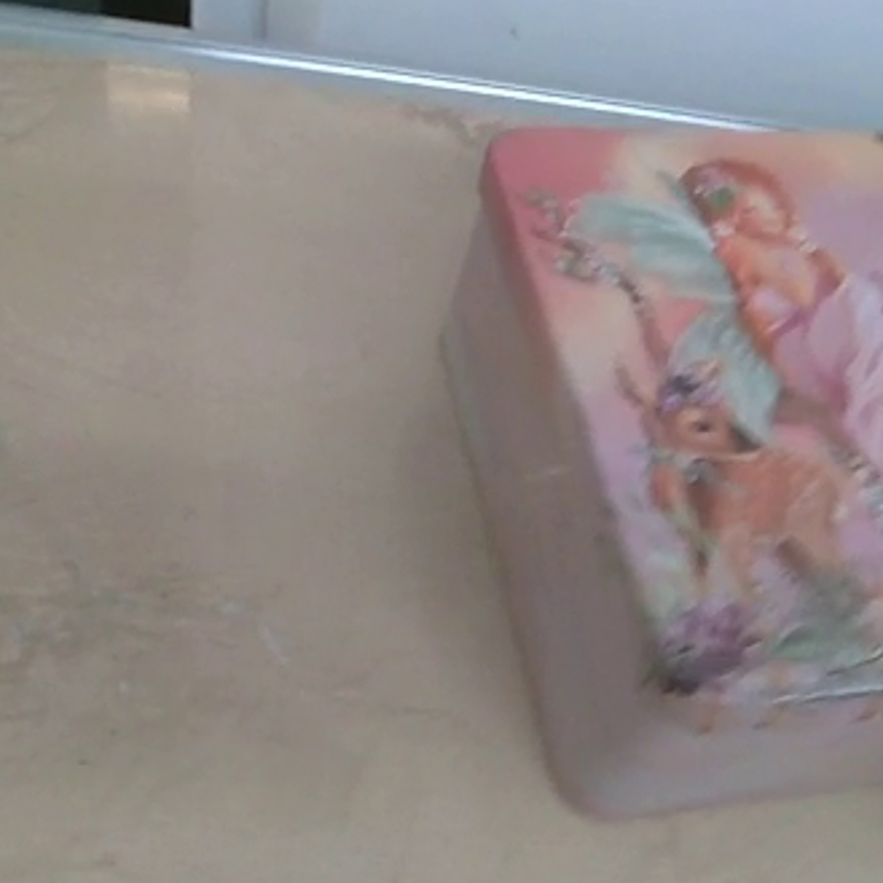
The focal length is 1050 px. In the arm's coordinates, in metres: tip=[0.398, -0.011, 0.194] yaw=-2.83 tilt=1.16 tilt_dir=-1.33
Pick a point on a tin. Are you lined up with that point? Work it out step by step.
Tin: at (817, 481)
Spot straight below the gripper: below the image
Error right in the image ≈ 0.117 m
Error up in the image ≈ 0.108 m
Image right, in the arm's axes = (cos(yaw), sin(yaw)) = (cos(-2.83), sin(-2.83)) = (-0.952, -0.307)
Image up, in the arm's axes = (-sin(yaw), cos(yaw)) = (0.307, -0.952)
Move = error right × image right + error up × image up = 0.117 × (-0.952, -0.307) + 0.108 × (0.307, -0.952) = (-0.078, -0.139) m
New position = tip + move = (0.398, -0.011) + (-0.078, -0.139) = (0.320, -0.150) m
Length of the move = √((-0.078)² + (-0.139)²) = 0.159 m
Lined up (within 0.02 m)? 0.159 ≥ 0.02, so no
